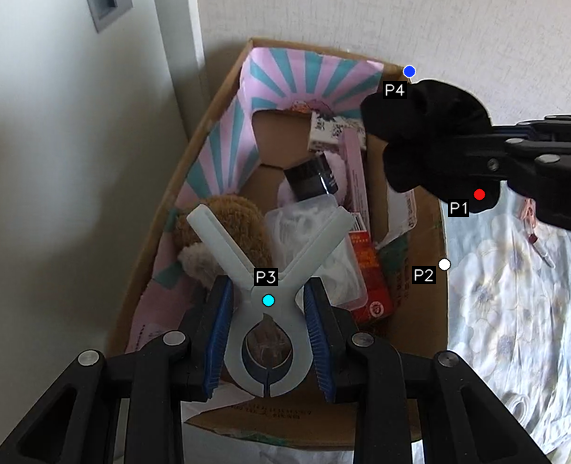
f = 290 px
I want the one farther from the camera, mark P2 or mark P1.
Mark P2
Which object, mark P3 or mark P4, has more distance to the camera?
Mark P4
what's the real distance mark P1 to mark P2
2.2 in
